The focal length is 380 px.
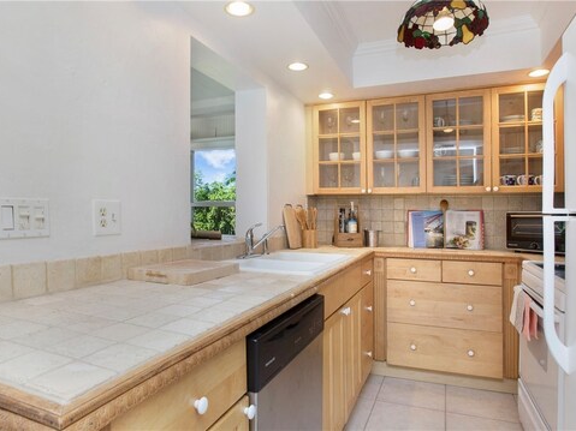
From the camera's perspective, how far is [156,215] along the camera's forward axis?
5.14 ft

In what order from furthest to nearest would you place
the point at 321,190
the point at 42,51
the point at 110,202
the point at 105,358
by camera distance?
the point at 321,190 → the point at 110,202 → the point at 42,51 → the point at 105,358

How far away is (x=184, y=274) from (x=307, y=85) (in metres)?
1.89

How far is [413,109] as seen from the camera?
2.99m

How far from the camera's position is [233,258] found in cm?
211

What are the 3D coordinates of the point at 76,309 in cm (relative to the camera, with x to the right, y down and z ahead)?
(-53, 23, 95)

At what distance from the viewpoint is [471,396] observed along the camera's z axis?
251 centimetres

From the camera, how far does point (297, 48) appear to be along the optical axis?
2.08 metres

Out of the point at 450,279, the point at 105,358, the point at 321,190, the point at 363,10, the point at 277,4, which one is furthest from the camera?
the point at 321,190

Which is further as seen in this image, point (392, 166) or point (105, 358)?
point (392, 166)

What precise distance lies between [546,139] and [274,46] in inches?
57.7

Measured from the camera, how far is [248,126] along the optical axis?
2540 mm

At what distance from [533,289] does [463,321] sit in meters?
0.86

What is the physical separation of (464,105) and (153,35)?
229cm

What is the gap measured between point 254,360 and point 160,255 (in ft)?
2.47

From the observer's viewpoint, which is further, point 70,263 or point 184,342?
point 70,263

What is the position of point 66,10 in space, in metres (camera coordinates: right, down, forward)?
(-0.70, -0.65, 1.19)

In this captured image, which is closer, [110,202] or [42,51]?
[42,51]

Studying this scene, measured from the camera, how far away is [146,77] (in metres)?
1.51

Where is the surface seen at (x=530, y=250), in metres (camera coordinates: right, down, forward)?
(1.62, 0.23, 2.59)

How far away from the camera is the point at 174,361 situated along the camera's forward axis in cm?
67

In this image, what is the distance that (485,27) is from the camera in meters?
1.74

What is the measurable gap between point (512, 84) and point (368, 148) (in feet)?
3.51
